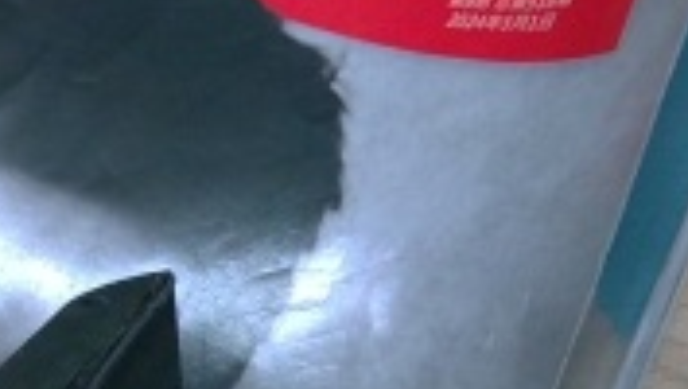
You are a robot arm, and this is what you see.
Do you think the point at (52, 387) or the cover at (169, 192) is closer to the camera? the point at (52, 387)
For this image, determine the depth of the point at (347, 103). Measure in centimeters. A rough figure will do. 13 cm
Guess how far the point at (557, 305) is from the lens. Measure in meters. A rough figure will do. 0.11 m
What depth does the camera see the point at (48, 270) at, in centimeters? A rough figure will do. 12 cm
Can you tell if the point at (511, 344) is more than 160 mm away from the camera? no
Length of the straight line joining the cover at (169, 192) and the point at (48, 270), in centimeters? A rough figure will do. 2 cm
